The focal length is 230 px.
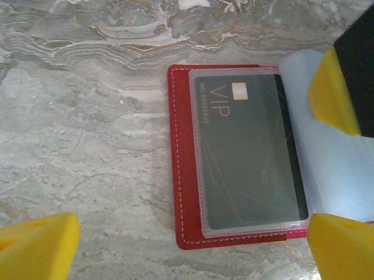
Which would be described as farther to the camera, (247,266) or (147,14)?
(147,14)

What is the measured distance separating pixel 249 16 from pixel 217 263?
0.526ft

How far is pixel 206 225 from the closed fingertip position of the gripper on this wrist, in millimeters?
29

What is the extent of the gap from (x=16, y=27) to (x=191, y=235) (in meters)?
0.167

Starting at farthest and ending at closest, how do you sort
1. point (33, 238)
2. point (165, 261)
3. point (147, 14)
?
point (147, 14) > point (165, 261) > point (33, 238)

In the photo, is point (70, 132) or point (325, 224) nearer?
point (325, 224)

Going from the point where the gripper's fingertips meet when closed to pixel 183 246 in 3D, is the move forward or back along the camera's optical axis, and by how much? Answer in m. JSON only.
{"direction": "forward", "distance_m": 0.026}

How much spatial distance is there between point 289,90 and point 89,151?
0.120 meters

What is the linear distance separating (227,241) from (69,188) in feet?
0.293

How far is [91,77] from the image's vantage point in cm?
14.0

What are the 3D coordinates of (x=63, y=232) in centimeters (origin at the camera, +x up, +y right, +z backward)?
(-3.4, -4.7, -8.4)

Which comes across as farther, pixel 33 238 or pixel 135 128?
pixel 135 128

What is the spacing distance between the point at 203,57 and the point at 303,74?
62 millimetres

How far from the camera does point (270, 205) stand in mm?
122

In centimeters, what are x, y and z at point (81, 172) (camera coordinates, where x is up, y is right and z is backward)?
(-1.8, -6.0, -12.6)

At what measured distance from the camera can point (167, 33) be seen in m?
0.151

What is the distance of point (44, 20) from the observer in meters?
0.147

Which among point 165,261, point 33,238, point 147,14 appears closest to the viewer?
point 33,238

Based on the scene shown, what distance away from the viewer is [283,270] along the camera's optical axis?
0.400 ft

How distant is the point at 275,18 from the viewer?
161 mm

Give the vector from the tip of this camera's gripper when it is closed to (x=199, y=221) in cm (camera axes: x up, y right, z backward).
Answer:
(-0.8, 0.4, -2.7)

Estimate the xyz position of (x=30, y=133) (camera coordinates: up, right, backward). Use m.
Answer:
(0.004, -0.091, -0.129)

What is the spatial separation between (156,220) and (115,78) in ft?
0.288

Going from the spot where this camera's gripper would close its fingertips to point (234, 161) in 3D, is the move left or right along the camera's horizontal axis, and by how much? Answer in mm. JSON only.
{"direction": "right", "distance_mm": 23}

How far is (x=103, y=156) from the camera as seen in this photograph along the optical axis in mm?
129

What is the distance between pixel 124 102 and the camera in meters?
0.138

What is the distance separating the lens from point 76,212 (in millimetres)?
121
